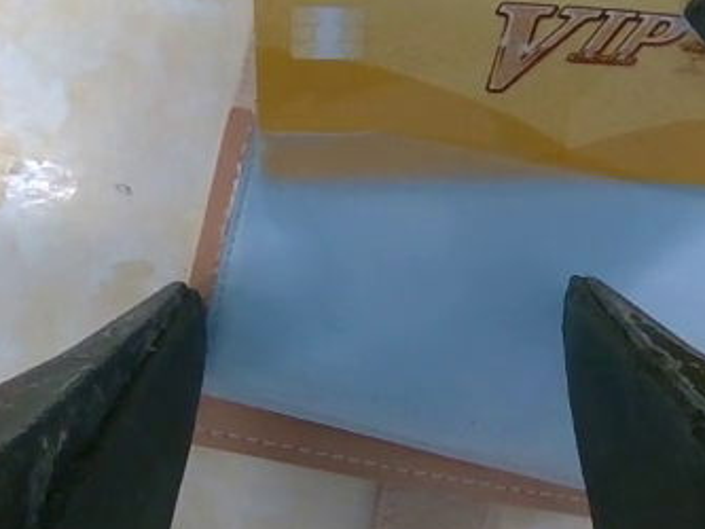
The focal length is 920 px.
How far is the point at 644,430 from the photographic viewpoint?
0.338ft

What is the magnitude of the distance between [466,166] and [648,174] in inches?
1.14

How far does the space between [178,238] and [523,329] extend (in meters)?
0.06

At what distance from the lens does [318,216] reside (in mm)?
151

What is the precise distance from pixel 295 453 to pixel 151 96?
67 millimetres

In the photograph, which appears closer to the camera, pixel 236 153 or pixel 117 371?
pixel 117 371

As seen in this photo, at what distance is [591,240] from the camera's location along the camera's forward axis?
0.15 metres

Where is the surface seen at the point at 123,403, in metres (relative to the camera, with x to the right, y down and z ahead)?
(-0.026, 0.016, 0.109)

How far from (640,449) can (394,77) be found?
6.1 cm

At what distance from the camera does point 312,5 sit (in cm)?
12.3

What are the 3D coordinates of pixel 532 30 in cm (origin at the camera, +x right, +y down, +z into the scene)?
(2.5, -3.3, 12.4)

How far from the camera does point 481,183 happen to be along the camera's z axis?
5.88 inches

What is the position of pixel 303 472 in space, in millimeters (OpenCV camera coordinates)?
(-8, 37, 169)

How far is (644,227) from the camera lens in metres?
0.15

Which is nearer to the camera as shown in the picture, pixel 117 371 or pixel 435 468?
pixel 117 371

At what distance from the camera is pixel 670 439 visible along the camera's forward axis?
9.4cm

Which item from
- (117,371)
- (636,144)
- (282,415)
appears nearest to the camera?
(117,371)

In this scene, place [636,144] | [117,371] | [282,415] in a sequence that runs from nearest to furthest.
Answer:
[117,371] → [636,144] → [282,415]

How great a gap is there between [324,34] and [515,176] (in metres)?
0.04

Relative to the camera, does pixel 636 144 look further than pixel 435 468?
No

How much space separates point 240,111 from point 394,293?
0.130ft

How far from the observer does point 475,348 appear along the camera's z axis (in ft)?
0.52

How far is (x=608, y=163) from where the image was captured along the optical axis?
0.465 ft
